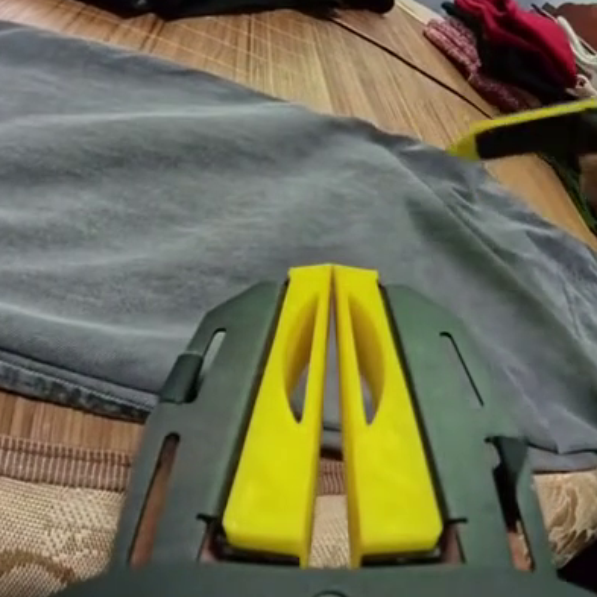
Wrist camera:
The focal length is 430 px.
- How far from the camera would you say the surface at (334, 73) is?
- 0.729 metres
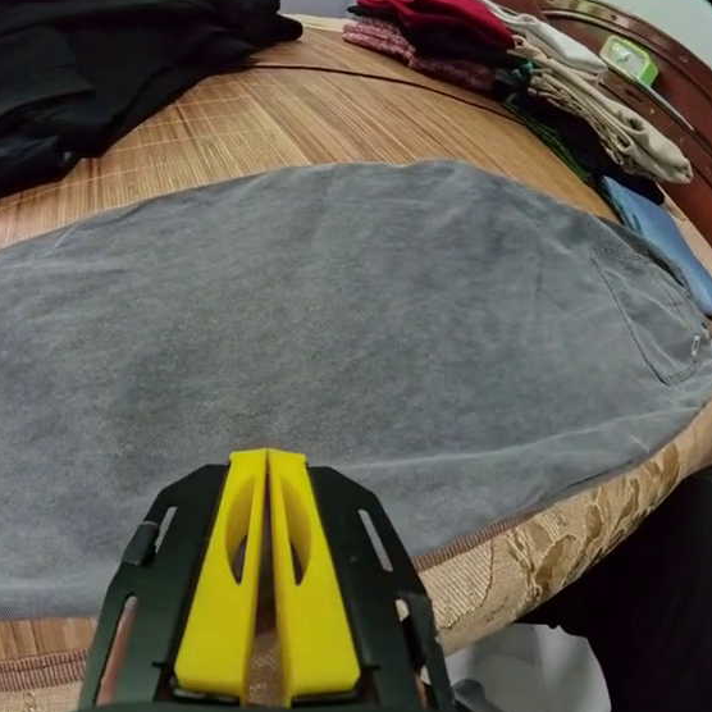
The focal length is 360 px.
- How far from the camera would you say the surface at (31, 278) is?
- 0.249 metres
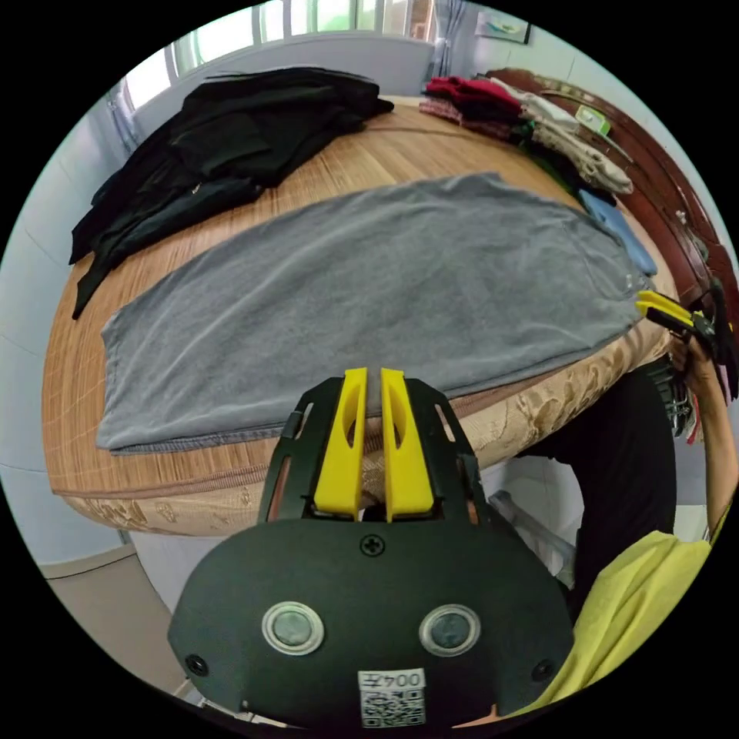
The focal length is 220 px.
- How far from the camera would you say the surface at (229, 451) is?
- 0.237 metres
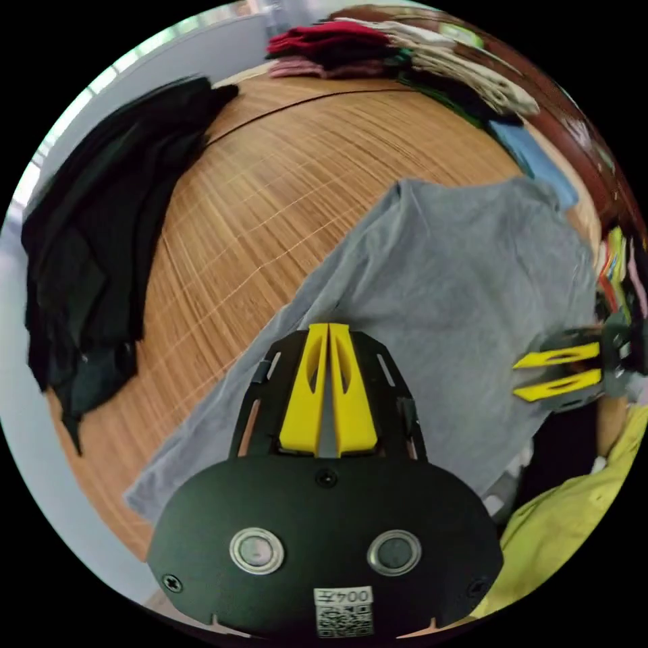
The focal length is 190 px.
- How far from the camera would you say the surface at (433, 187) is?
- 0.255 metres
